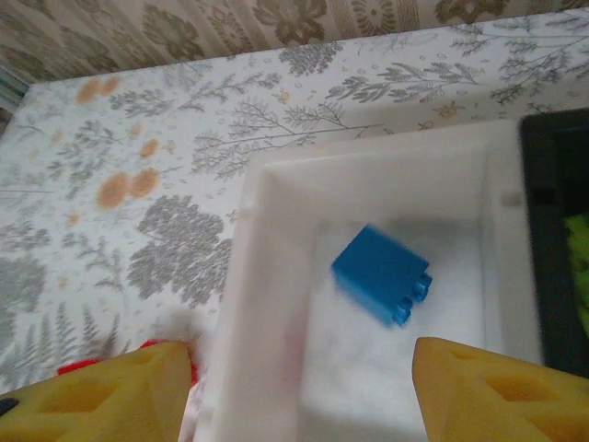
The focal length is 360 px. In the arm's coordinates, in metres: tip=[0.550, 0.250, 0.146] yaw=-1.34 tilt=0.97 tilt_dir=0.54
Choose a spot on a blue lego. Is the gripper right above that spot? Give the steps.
Blue lego: at (380, 273)
Spot straight below the gripper: (390, 378)
Offset right in the picture ≈ 0.008 m (measured in the arm's xy plane; from this camera angle, the point appears left of the landing spot)
Offset up in the picture ≈ 0.047 m
Picture right, in the arm's axes = (cos(yaw), sin(yaw)) = (cos(-1.34), sin(-1.34)) = (0.229, -0.973)
Picture up, in the arm's axes = (-sin(yaw), cos(yaw)) = (0.973, 0.229)
Move = offset right × picture right + offset up × picture up = 0.008 × (0.229, -0.973) + 0.047 × (0.973, 0.229) = (0.048, 0.003) m
Goal = tip + move = (0.550, 0.250) + (0.048, 0.003) = (0.598, 0.253) m
Distance to move = √(0.048² + 0.003²) = 0.048 m
Lined up (within 0.02 m)? 0.048 ≥ 0.02, so no
